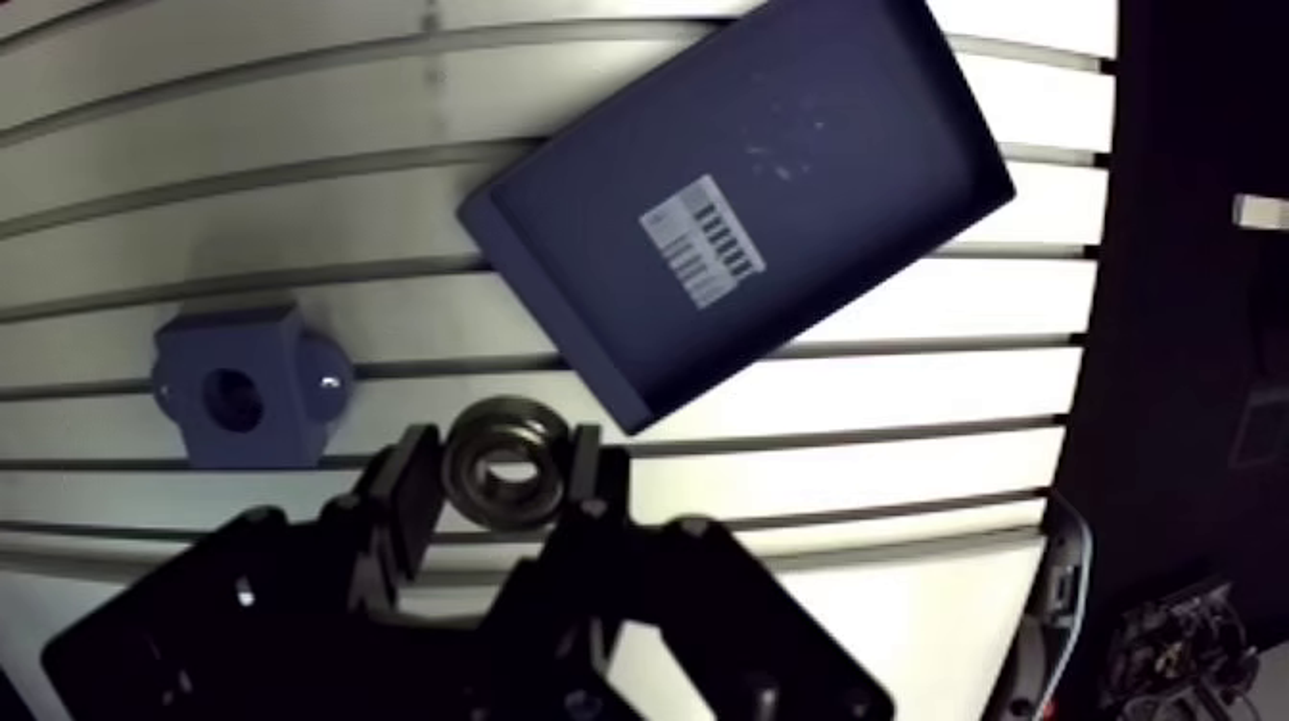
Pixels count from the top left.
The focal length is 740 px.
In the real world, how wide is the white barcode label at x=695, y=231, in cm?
3.5 cm
